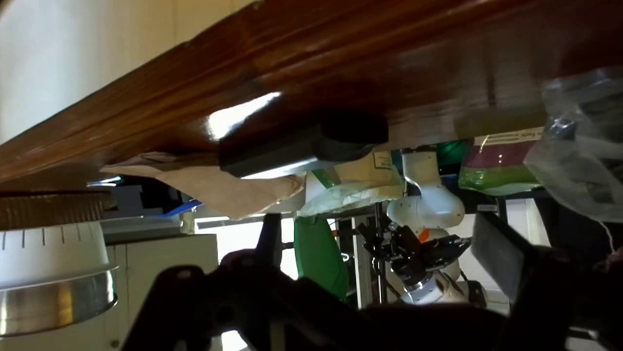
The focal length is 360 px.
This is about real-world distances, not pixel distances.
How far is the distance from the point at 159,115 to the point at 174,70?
0.035 meters

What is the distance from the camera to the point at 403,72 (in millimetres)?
157

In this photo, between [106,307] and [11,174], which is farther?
[106,307]

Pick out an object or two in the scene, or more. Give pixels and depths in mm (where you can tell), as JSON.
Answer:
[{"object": "black remote", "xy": [302, 146], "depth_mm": 219}, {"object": "clear plastic bag", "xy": [589, 142]}, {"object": "glossy brown counter", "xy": [340, 72], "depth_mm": 155}]

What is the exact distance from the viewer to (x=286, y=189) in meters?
0.395

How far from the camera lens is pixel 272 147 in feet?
0.782

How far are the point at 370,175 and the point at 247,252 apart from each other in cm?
57.3

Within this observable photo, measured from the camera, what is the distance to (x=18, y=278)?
591 mm

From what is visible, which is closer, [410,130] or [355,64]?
[355,64]

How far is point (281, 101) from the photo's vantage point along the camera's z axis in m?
0.189

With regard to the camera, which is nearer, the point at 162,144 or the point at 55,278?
the point at 162,144

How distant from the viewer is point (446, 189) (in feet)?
3.767

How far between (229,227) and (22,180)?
195.2 cm

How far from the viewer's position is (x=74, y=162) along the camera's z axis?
33.6 centimetres

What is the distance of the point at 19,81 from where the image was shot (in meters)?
0.630

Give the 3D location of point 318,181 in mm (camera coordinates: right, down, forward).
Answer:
(10, 6, 684)

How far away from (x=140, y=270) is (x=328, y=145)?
1526mm

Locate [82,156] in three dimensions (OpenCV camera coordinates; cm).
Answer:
(-19.9, -1.8, 30.7)
